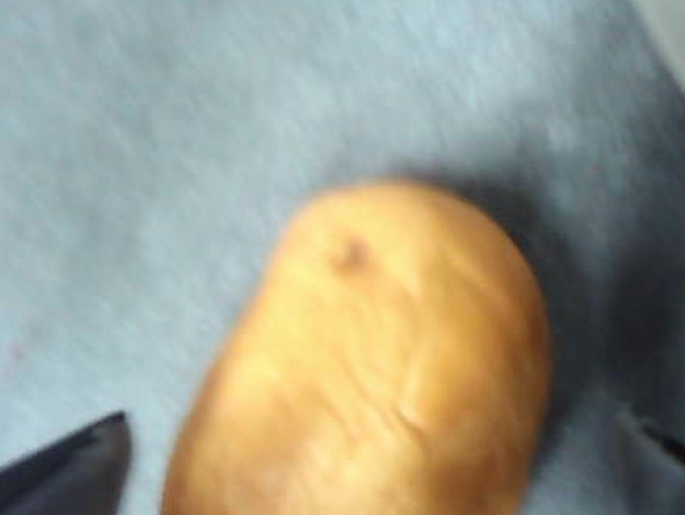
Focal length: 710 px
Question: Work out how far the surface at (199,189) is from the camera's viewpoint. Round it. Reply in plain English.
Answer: The depth of the surface at (199,189) is 16 cm.

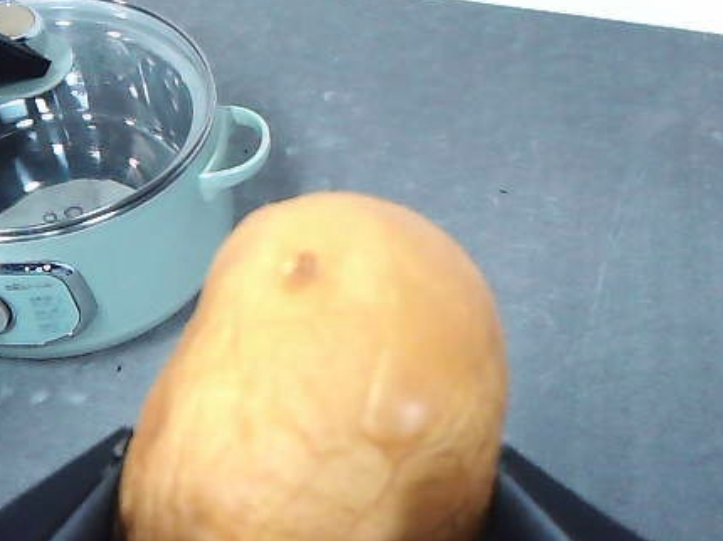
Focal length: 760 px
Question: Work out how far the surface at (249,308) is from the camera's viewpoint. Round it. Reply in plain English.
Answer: The depth of the surface at (249,308) is 9 cm.

